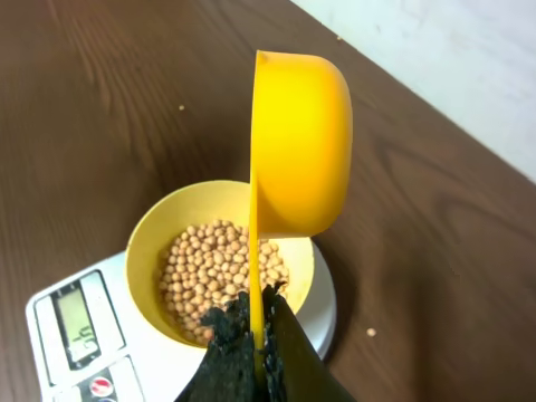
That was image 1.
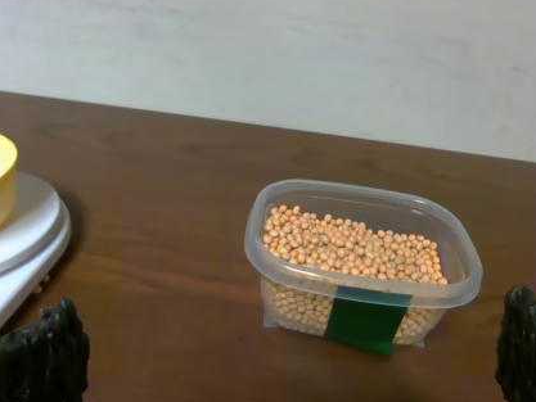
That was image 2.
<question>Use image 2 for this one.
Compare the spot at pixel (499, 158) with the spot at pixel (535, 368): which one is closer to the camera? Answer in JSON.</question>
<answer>{"answer": "spot at pixel (535, 368)"}</answer>
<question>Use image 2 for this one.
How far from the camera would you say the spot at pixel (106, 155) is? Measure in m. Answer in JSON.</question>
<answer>{"answer_m": 0.500}</answer>
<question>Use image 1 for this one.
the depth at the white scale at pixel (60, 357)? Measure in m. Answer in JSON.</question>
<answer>{"answer_m": 0.246}</answer>
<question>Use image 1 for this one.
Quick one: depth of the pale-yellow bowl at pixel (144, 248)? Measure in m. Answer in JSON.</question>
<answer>{"answer_m": 0.243}</answer>
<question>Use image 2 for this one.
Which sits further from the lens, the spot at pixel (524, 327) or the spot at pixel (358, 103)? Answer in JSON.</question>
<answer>{"answer": "spot at pixel (358, 103)"}</answer>
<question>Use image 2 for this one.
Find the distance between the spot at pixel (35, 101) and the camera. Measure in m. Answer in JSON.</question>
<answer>{"answer_m": 0.616}</answer>
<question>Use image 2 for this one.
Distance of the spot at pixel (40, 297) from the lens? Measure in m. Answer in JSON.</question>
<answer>{"answer_m": 0.311}</answer>
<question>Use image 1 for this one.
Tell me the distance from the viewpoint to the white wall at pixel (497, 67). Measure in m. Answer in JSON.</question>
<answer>{"answer_m": 0.380}</answer>
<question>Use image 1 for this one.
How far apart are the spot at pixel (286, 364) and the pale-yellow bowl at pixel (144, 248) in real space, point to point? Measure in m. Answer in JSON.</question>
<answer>{"answer_m": 0.200}</answer>
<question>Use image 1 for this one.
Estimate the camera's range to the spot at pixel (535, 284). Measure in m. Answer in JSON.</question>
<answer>{"answer_m": 0.327}</answer>
